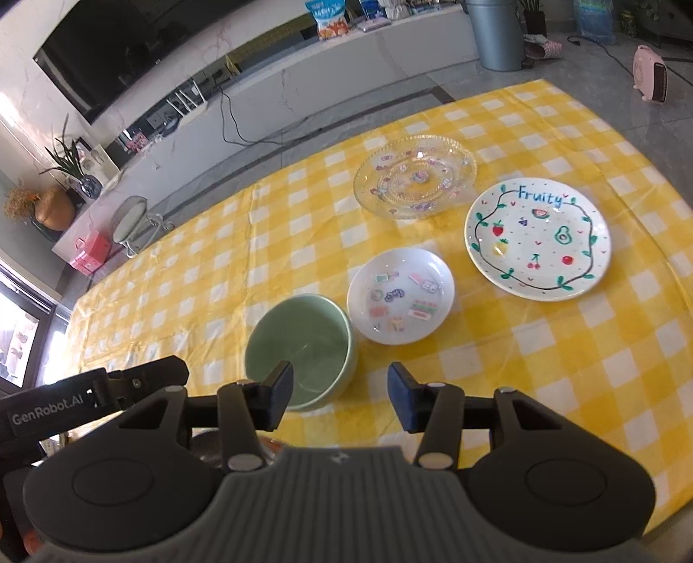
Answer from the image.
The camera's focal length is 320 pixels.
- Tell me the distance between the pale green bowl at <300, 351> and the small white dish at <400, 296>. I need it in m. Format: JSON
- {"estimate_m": 0.10}
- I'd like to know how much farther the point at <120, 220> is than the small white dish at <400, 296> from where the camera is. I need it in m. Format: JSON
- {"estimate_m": 0.97}
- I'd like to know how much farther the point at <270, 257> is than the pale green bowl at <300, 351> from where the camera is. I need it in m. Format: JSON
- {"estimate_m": 0.11}
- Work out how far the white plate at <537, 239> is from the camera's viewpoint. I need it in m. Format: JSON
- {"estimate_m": 0.26}
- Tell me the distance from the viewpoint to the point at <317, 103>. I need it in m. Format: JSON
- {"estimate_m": 1.40}
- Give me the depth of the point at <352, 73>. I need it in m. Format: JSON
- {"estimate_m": 1.29}
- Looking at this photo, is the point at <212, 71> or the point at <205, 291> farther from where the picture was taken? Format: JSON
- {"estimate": "point at <212, 71>"}
